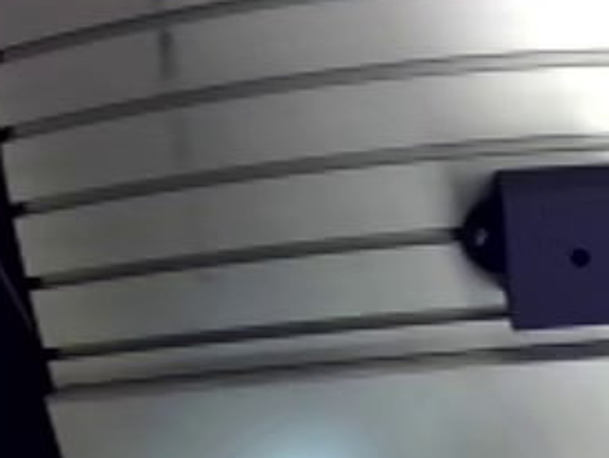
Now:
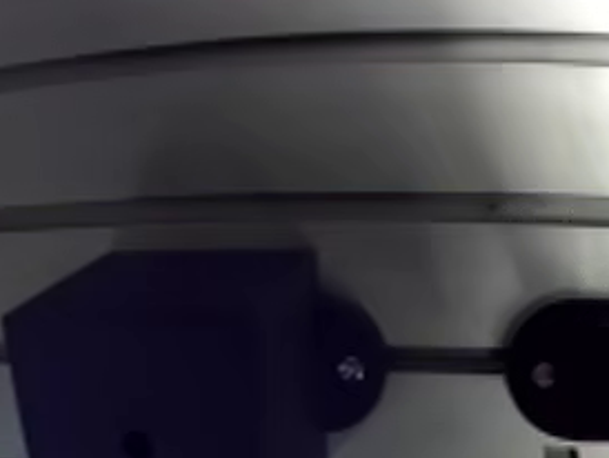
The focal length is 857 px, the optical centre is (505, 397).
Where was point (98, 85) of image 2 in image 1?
[488, 73]
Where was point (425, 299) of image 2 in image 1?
out of view
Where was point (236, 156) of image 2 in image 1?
[576, 114]
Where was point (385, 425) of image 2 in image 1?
out of view
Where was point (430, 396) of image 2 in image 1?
out of view
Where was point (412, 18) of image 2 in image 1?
out of view
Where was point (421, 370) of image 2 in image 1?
out of view
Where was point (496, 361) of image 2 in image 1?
out of view
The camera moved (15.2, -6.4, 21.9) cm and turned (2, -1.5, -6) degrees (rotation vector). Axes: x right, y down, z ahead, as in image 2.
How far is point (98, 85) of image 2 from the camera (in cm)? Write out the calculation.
Match in image 1: (488, 73)
Lens distortion: too large to triangulate
Estimated depth ≈ 24.0 cm
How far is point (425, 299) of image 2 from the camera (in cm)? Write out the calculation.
Match in image 1: out of view, so can't triangulate
Estimated depth ≈ 26.7 cm
